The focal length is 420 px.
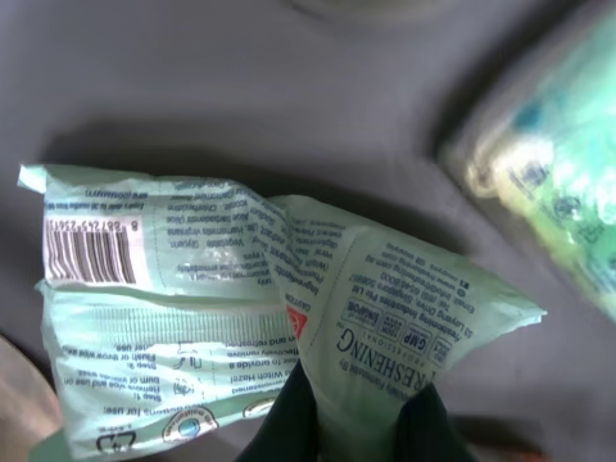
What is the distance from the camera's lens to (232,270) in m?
0.102

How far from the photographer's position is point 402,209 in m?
0.106

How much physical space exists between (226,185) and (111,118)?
0.110 ft

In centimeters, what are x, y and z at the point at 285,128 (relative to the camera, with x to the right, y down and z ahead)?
(-0.5, -2.5, 10.3)

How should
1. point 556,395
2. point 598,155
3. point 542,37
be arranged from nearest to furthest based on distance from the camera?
1. point 598,155
2. point 542,37
3. point 556,395

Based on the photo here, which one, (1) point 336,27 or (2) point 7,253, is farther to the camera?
(2) point 7,253

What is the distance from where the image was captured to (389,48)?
0.095 metres

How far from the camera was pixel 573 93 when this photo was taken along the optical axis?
0.227 ft

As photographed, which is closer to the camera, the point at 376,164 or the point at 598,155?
the point at 598,155

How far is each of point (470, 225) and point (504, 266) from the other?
1.5 cm

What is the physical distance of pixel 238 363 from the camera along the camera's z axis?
105 mm

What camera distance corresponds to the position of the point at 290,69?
0.099m

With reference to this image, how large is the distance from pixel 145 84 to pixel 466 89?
0.076 metres

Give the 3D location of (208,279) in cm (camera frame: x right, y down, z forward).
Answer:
(-2.4, 1.2, 10.3)

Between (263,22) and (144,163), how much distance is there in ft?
0.149

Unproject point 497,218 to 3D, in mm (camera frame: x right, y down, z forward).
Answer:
(49, -3, 104)

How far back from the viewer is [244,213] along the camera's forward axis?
3.95 inches

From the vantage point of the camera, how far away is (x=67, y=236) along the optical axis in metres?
0.104

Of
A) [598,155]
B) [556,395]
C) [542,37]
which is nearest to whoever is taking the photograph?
[598,155]

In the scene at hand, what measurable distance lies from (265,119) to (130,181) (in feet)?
0.117

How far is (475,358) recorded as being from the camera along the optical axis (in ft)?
0.383

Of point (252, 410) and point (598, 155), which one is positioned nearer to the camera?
point (598, 155)

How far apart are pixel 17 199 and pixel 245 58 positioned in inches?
2.82
